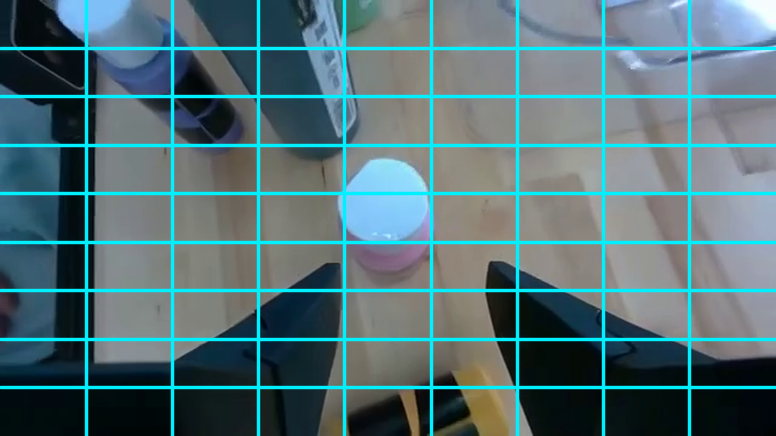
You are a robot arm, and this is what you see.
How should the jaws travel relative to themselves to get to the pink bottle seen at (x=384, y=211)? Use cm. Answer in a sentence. To bring the fingertips to the pink bottle seen at (x=384, y=211), the gripper must move 1.1 centimeters left, 1.6 centimeters up and 1.2 centimeters forward.
